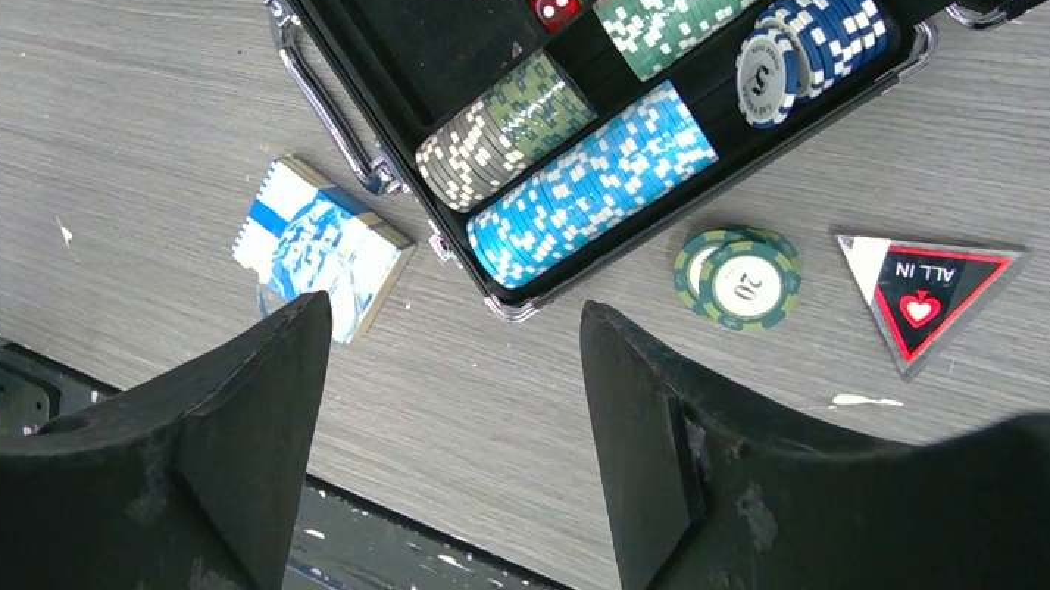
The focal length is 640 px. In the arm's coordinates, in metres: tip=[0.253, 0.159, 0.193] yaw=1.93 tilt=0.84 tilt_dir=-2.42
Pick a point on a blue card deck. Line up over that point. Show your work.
Blue card deck: pixel (322, 252)
Spot straight below the gripper: (574, 246)
Error right in the image ≈ -0.138 m
Error up in the image ≈ -0.012 m
Image right, in the arm's axes = (cos(yaw), sin(yaw)) = (cos(1.93), sin(1.93)) = (-0.352, 0.936)
Image up, in the arm's axes = (-sin(yaw), cos(yaw)) = (-0.936, -0.352)
Move = error right × image right + error up × image up = -0.138 × (-0.352, 0.936) + (-0.012) × (-0.936, -0.352) = (0.060, -0.125) m
Target = tip + move = (0.253, 0.159) + (0.060, -0.125) = (0.313, 0.034) m
Length of the move = √(0.060² + (-0.125)²) = 0.139 m
Lined up already (within 0.02 m)? 0.139 ≥ 0.02, so no
